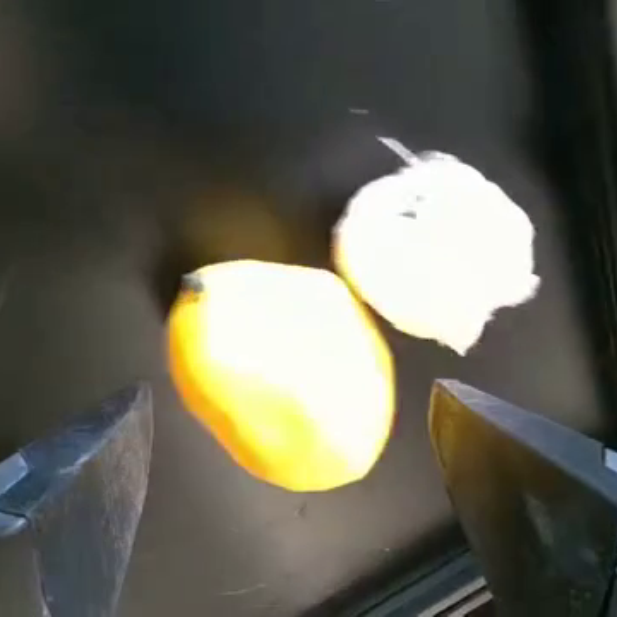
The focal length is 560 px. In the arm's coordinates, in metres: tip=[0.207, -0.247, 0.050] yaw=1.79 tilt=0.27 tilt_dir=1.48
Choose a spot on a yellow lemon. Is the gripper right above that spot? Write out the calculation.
Yellow lemon: at (281, 365)
Where the gripper would land: (263, 341)
Error right in the picture ≈ 0.005 m
Error up in the picture ≈ -0.006 m
Picture right, in the arm's axes = (cos(yaw), sin(yaw)) = (cos(1.79), sin(1.79)) = (-0.217, 0.976)
Picture up, in the arm's axes = (-sin(yaw), cos(yaw)) = (-0.976, -0.217)
Move = error right · picture right + error up · picture up = 0.005 · (-0.217, 0.976) + (-0.006) · (-0.976, -0.217) = (0.005, 0.006) m
New position = tip + move = (0.207, -0.247) + (0.005, 0.006) = (0.212, -0.241) m
Length of the move = √(0.005² + 0.006²) = 0.008 m
Lined up (within 0.02 m)? 0.008 < 0.02, so yes
